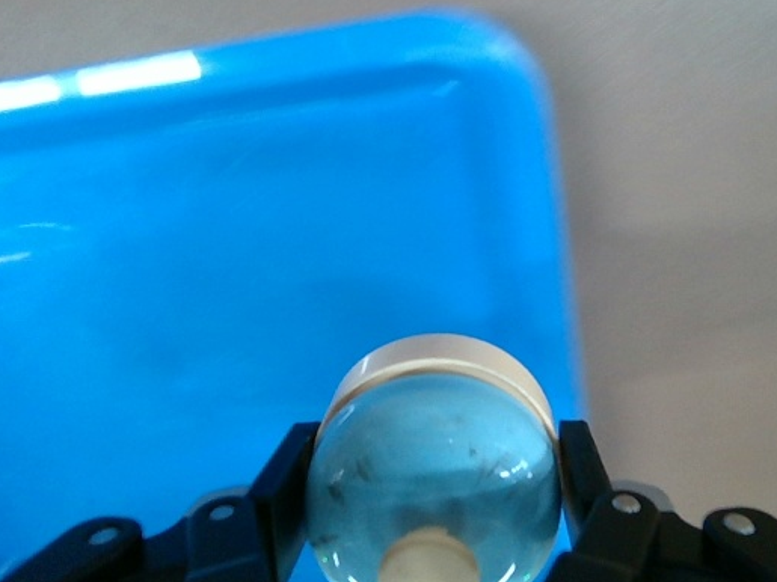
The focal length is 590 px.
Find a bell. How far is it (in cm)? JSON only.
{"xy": [432, 465], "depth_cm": 12.0}
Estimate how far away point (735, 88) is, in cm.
21.1
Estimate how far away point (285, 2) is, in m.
0.21
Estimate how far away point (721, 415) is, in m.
0.25
